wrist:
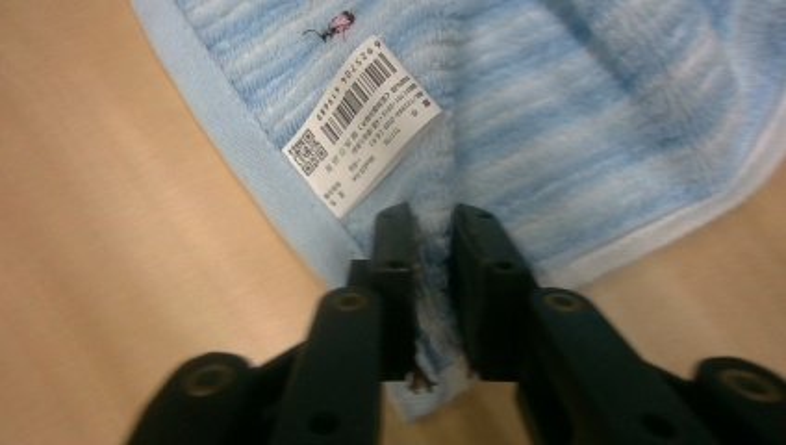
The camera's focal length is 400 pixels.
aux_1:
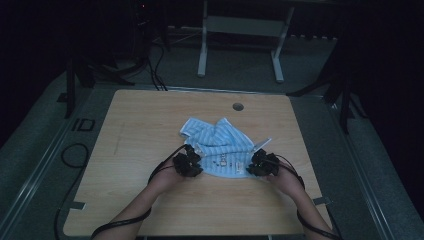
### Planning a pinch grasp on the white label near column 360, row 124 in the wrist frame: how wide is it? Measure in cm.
4.5

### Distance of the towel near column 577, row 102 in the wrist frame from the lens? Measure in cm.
12.3

